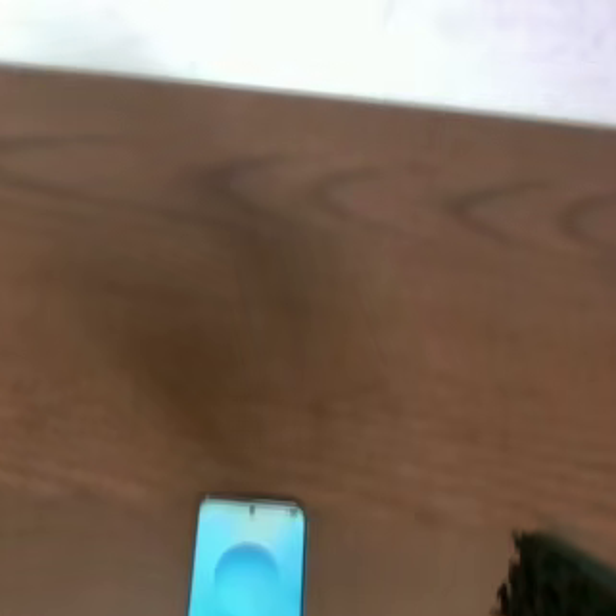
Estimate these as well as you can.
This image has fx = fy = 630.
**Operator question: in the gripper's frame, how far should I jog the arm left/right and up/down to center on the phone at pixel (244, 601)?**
Go 6 mm to the right and 228 mm down.

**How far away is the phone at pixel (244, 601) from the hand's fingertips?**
Around 301 mm to the phone at pixel (244, 601).

